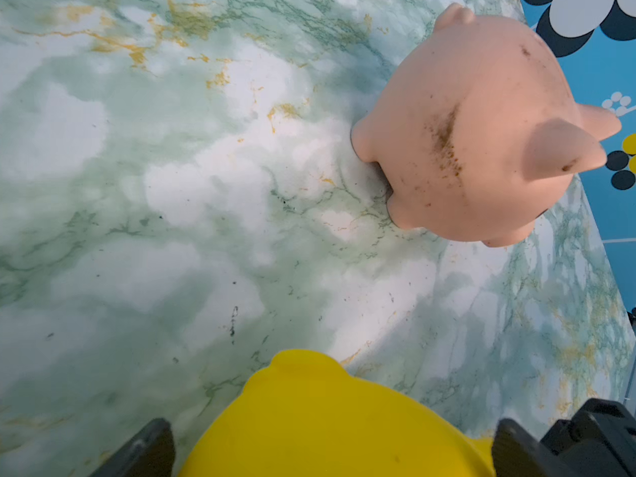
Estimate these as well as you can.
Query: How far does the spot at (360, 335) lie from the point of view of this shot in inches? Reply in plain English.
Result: The depth is 7.0 inches.
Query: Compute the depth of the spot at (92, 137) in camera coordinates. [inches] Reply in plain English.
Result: 4.9 inches, roughly.
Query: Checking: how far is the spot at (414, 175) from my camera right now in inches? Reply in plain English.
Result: 7.1 inches.
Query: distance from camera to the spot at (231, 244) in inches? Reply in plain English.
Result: The camera is 5.8 inches from the spot at (231, 244).
